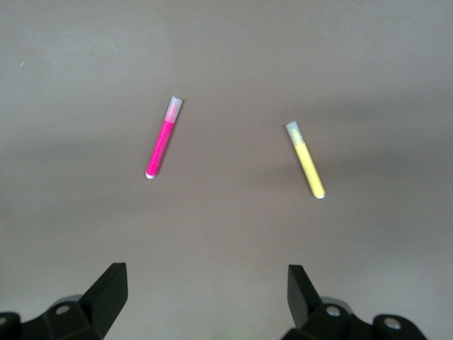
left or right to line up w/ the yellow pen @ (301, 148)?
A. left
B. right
B

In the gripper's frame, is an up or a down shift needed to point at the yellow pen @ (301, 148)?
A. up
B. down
A

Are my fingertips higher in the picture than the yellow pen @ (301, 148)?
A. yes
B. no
B

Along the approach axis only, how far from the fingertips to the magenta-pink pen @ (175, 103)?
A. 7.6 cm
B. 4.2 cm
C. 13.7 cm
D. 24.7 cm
D

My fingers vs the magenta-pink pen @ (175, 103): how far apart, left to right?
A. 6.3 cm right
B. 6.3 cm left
B

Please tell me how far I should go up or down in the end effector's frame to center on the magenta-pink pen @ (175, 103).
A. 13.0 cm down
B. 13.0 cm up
B

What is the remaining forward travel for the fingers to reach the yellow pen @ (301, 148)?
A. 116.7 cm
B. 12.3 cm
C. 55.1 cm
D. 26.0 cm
D

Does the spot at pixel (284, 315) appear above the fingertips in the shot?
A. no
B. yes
A

